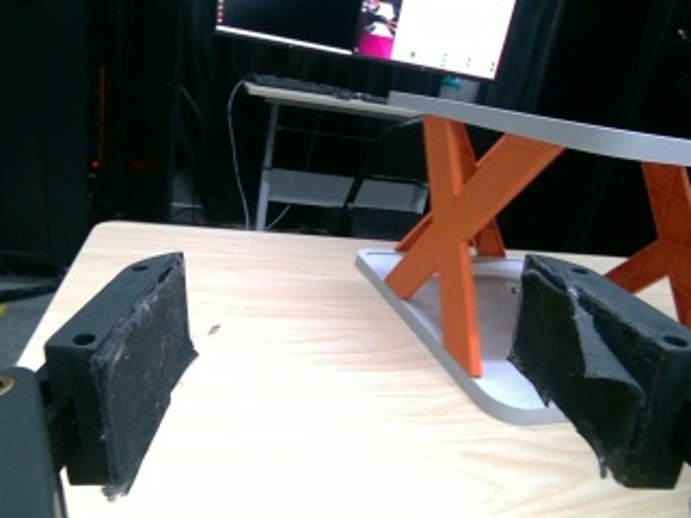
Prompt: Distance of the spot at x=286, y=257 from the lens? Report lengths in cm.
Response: Roughly 47.0 cm.

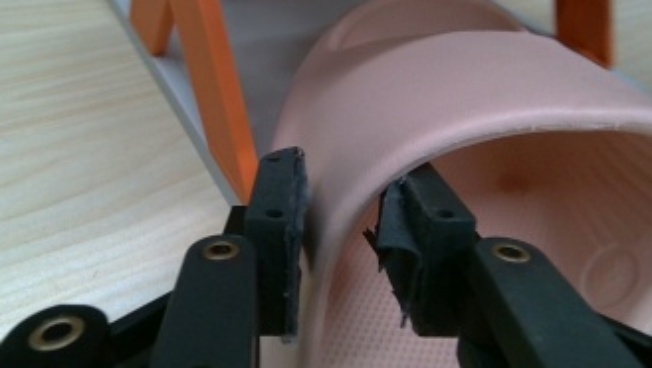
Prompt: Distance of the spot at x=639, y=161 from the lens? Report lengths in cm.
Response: Roughly 11.5 cm.

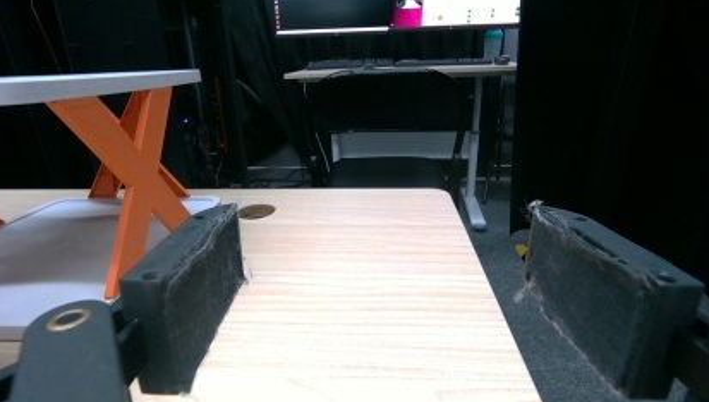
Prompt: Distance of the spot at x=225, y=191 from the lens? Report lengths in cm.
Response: Roughly 55.1 cm.

